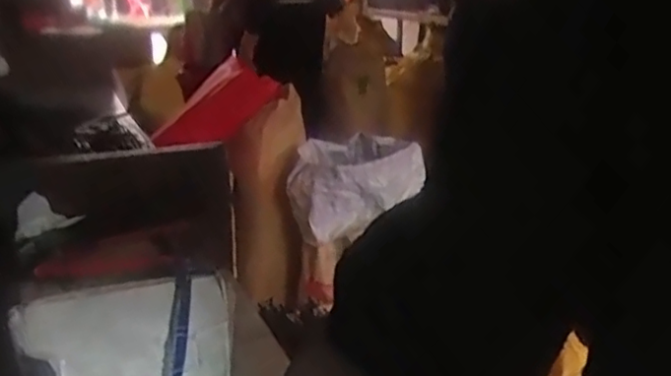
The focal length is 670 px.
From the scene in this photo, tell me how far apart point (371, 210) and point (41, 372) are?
1.28m

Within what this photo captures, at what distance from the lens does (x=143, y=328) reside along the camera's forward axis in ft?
1.32

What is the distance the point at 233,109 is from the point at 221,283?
3.767 feet

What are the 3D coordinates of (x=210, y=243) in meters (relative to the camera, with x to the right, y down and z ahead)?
(-0.107, 0.048, 0.578)

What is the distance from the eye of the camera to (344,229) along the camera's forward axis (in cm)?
164.1

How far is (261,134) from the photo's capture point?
64.35 inches

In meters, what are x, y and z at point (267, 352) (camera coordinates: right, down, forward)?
(-0.115, 0.279, 1.139)

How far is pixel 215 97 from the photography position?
5.038 ft

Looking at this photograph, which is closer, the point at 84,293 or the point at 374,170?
the point at 84,293

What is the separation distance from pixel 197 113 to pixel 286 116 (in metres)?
0.29

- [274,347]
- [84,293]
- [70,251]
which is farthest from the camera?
[274,347]

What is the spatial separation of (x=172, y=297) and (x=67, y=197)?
0.482 feet

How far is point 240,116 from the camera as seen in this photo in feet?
5.04

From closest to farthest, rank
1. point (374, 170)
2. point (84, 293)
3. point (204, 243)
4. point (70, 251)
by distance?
point (84, 293) < point (70, 251) < point (204, 243) < point (374, 170)

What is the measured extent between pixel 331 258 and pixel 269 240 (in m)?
0.24

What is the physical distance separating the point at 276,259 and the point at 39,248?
1.47m

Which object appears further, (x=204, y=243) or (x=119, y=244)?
(x=204, y=243)

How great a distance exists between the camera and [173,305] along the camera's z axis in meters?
0.41

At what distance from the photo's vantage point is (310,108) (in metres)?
2.85

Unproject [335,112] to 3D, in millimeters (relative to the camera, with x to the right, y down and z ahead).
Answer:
(0, -335, 2976)

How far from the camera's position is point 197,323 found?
0.42 metres

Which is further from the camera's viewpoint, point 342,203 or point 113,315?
point 342,203

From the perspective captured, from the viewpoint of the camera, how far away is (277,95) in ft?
5.41
